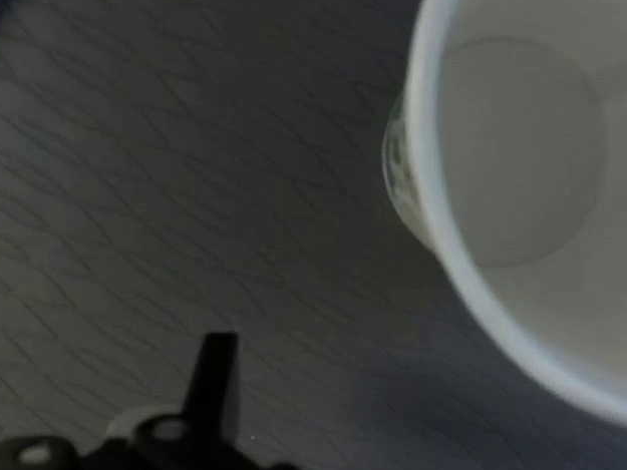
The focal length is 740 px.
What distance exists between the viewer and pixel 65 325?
0.663 ft

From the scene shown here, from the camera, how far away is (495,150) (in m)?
0.205

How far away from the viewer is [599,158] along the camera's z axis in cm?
20.5

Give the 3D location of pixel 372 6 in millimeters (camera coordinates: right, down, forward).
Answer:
(16, -61, 204)

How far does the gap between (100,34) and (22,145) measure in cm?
3.7

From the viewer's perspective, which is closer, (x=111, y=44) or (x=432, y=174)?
(x=432, y=174)

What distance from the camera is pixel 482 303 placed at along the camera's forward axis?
0.095 m

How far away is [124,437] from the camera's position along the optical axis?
118 millimetres

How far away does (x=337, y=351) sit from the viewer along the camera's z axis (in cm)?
20.7

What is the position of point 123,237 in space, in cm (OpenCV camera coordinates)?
(-5.2, 0.1, 20.2)

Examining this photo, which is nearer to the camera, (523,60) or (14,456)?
(14,456)

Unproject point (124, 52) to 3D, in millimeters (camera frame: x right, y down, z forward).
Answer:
(-51, -49, 200)

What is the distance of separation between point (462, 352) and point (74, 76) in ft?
0.431

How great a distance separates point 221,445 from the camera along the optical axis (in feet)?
0.353

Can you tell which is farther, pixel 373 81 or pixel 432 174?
pixel 373 81

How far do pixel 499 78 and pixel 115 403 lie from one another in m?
0.139

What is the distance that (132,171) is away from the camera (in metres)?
0.202

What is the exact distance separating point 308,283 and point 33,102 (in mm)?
89

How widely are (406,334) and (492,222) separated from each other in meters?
0.039

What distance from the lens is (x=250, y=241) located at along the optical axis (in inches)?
8.04

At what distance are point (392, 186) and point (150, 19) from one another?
79 millimetres
